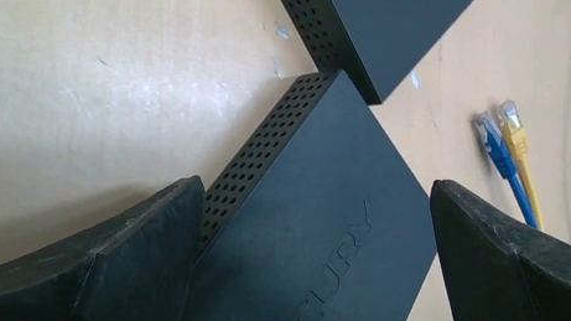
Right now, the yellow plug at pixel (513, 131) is 20.2 centimetres from the gripper tips.
